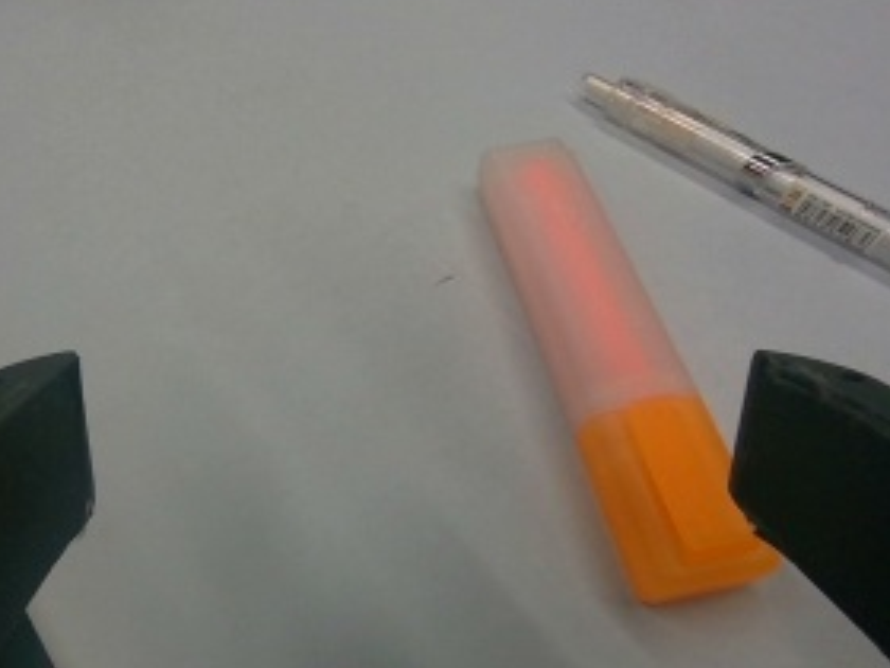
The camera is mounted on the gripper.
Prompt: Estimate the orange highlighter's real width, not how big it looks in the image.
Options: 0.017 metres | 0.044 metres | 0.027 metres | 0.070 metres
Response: 0.027 metres

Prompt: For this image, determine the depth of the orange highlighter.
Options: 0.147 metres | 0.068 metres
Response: 0.147 metres

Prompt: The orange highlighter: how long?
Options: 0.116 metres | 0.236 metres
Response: 0.116 metres

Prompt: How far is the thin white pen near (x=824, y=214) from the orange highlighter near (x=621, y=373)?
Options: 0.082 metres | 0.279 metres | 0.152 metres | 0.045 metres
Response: 0.082 metres

